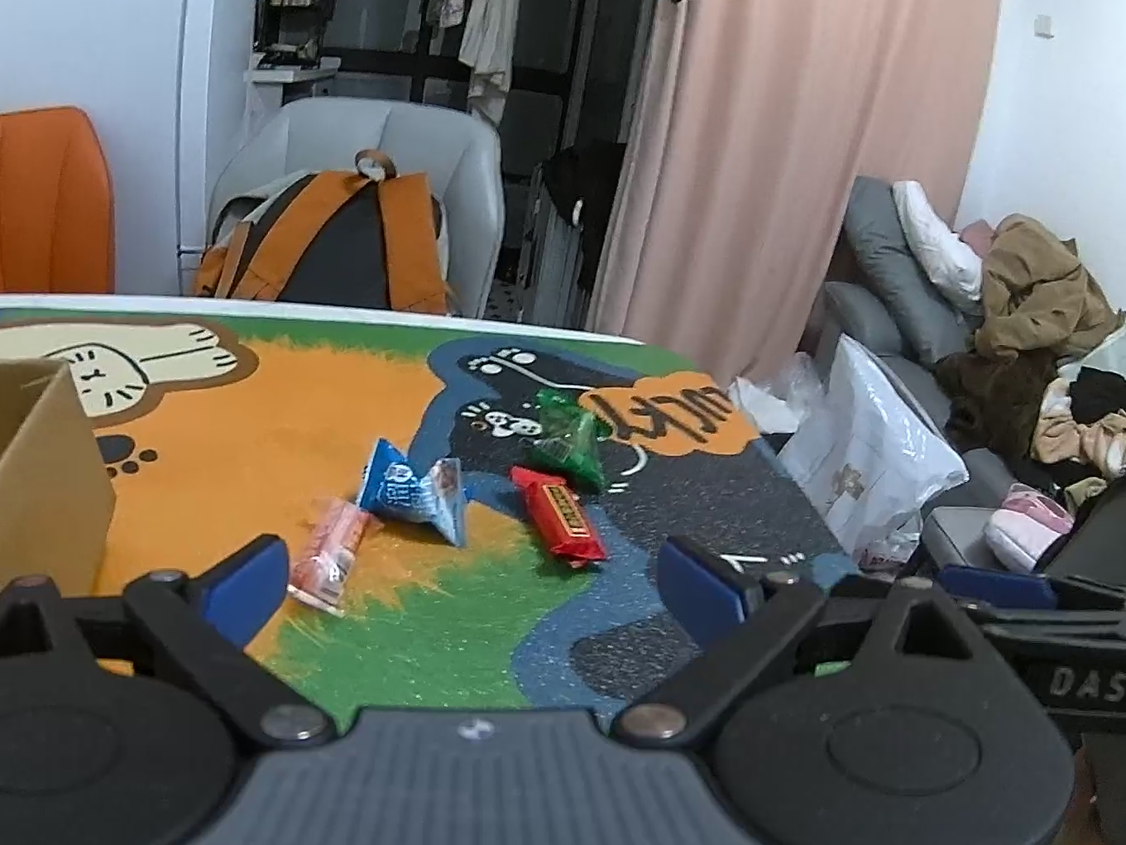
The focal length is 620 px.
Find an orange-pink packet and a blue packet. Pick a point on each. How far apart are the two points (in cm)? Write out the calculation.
Orange-pink packet: at (328, 560), depth: about 26.1 cm
Blue packet: at (411, 486), depth: about 29.7 cm
Difference in the image plane: about 4.5 cm
Depth difference = 29.7 - 26.1 = 3.6 cm
Straight-line distance = sqrt(difference in the image plane^2 + depth difference^2) = sqrt(4.5^2 + 3.6^2) = 5.8 cm
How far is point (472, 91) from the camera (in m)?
2.412
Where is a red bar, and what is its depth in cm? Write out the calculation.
Pixel: (560, 515)
Opposite edges: (533, 526), (578, 502)
Span in pixels = sqrt((578 - 533)^2 + (526 - 502)^2) = 51 px
Real span: about 2.7 cm
Distance from the camera = focal length * real span / span in pixels = 620 * 2.7 / 51 = 32.8 cm
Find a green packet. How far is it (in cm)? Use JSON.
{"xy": [568, 436], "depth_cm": 36.2}
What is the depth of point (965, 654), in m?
0.064
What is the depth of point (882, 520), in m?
1.113
